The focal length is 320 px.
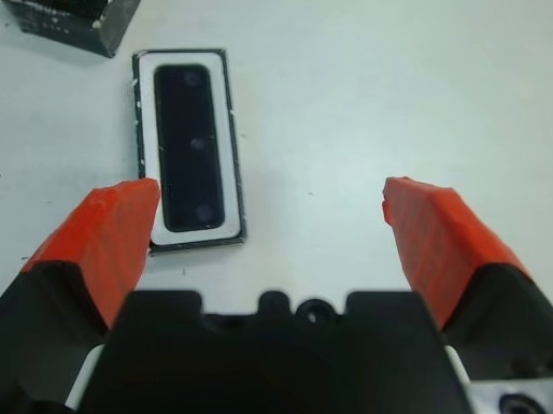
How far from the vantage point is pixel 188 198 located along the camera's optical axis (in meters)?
0.158

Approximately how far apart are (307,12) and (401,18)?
0.073 metres

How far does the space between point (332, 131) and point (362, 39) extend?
0.250 ft

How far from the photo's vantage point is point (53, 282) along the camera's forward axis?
0.228ft

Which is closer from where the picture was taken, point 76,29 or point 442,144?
point 76,29

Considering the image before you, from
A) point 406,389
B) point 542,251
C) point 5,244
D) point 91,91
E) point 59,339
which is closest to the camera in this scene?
point 406,389

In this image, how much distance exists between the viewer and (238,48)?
207 millimetres

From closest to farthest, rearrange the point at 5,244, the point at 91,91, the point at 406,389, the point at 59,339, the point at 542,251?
the point at 406,389
the point at 59,339
the point at 5,244
the point at 91,91
the point at 542,251

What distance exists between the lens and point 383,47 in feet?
0.757

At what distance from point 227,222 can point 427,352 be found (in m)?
0.119

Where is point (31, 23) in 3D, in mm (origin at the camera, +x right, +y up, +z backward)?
(-134, 101, -173)

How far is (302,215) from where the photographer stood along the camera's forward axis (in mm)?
190

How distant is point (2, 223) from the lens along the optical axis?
0.515 feet

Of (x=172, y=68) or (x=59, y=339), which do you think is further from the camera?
(x=172, y=68)

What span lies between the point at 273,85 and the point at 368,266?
127mm

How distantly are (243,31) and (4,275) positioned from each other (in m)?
0.194

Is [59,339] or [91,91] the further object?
[91,91]

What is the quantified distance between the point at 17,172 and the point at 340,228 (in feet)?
0.585

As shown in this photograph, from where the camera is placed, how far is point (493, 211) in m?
0.218

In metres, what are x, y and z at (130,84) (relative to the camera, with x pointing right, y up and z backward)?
(-0.085, 0.072, -0.187)

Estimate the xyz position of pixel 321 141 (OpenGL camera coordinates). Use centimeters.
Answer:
(2.8, 4.1, -20.4)

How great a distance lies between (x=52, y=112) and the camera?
0.175 m

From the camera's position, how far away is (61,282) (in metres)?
0.071
